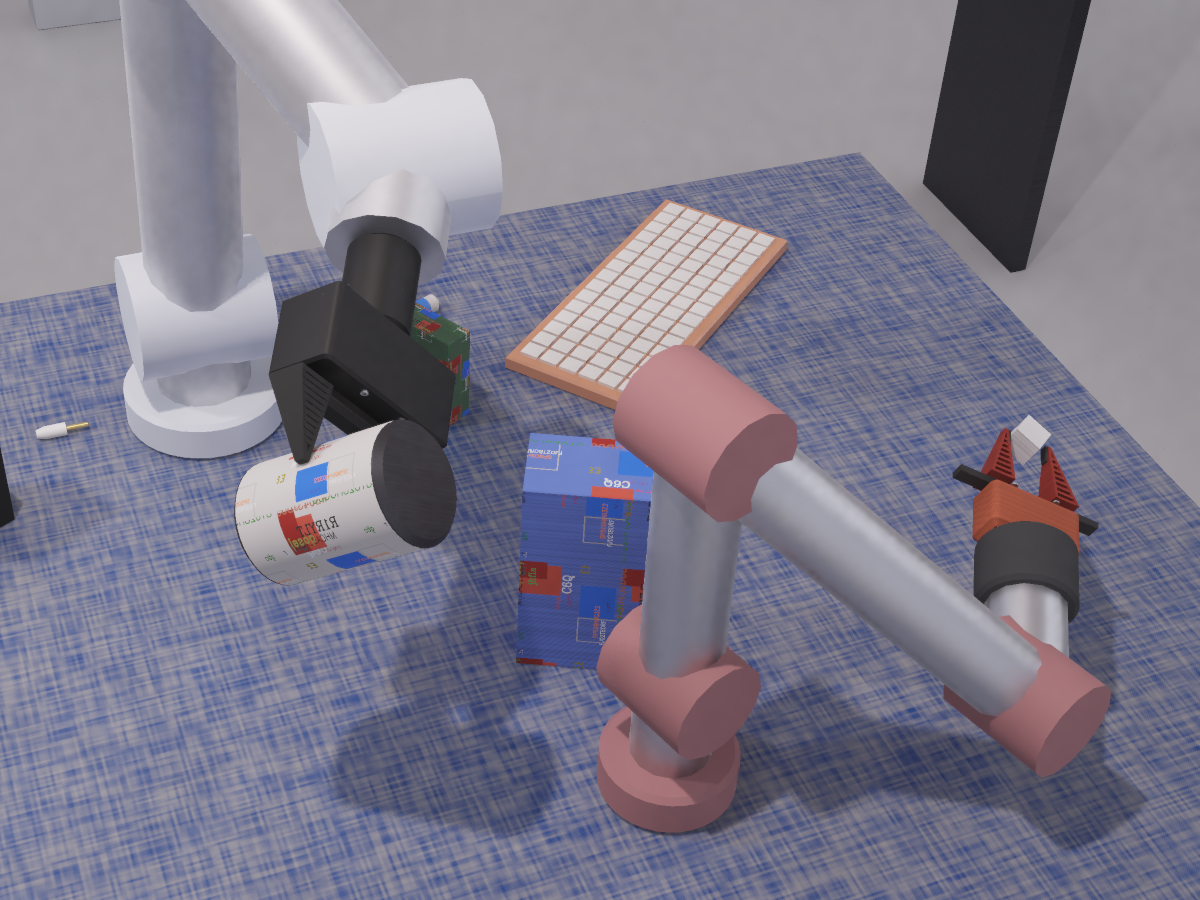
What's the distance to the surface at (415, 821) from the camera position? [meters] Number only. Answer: 1.22
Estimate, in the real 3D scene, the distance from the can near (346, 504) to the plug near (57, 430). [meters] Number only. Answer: 0.56
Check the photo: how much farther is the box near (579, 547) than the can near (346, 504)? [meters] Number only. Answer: 0.24
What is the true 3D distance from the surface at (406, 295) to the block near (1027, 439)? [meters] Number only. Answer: 0.48
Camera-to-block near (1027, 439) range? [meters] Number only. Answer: 1.33
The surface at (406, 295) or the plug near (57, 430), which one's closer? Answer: surface at (406, 295)
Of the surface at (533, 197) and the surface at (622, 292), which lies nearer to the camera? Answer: surface at (622, 292)
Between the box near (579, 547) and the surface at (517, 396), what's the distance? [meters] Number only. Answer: 0.34
